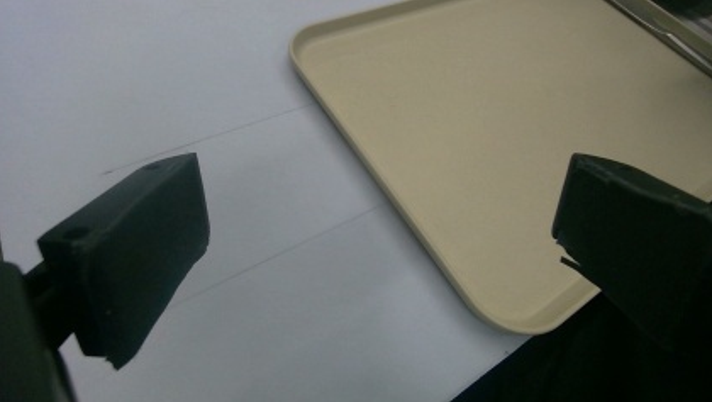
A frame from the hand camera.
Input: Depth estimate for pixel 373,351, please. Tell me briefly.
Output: Looking through the camera, pixel 373,351 is about 7.2 inches away.
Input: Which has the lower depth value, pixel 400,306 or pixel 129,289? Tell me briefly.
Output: Looking at pixel 400,306 and pixel 129,289, the camera sits closer to pixel 129,289.
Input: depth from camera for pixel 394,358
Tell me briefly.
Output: Relative to the camera, pixel 394,358 sits at a depth of 7.2 inches.
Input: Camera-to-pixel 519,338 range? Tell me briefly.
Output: The distance from the camera to pixel 519,338 is 7.8 inches.
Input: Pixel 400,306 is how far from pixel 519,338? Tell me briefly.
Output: Pixel 519,338 and pixel 400,306 sit about 2.6 inches from each other.
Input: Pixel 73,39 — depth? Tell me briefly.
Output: From the lens, pixel 73,39 is about 10.0 inches away.
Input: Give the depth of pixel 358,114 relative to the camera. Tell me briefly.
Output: Relative to the camera, pixel 358,114 sits at a depth of 10.1 inches.
